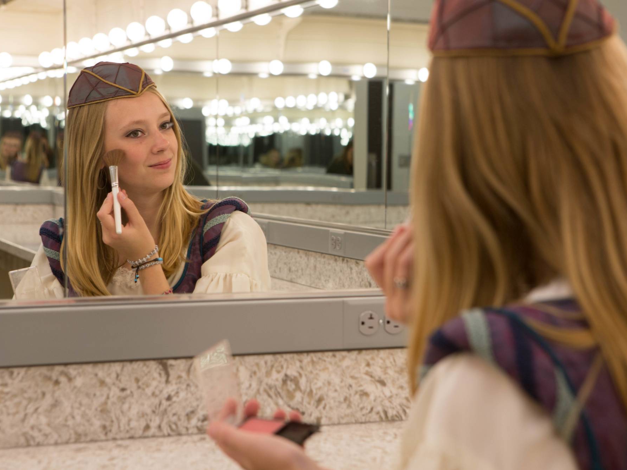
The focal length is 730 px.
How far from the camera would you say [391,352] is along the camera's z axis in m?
1.43

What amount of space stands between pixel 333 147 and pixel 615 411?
173 centimetres

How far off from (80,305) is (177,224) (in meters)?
0.24

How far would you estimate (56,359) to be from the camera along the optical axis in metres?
1.25

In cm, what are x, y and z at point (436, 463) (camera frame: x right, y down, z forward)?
(9, 17, 54)

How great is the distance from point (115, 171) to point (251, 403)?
0.65 metres

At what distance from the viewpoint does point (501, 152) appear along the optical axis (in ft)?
2.02

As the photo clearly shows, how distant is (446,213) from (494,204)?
41mm

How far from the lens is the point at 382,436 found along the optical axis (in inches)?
52.9

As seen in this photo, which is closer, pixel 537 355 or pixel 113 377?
pixel 537 355

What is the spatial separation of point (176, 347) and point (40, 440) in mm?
277

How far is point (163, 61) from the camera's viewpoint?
1345 millimetres

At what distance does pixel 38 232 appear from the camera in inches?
54.3

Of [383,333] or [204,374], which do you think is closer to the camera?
[204,374]

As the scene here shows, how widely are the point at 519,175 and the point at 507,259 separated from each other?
7cm

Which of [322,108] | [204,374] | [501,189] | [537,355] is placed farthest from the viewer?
[322,108]

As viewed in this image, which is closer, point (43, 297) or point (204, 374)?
point (204, 374)

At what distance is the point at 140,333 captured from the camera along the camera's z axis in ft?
4.23

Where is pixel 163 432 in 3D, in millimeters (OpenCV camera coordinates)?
(-269, 354, 1303)

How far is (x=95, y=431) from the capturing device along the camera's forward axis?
4.19 feet

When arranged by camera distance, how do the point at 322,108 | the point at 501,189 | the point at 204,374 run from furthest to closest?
1. the point at 322,108
2. the point at 204,374
3. the point at 501,189

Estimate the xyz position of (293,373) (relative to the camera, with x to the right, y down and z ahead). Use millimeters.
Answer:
(-38, 261, 1365)

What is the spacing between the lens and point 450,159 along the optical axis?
0.63 metres
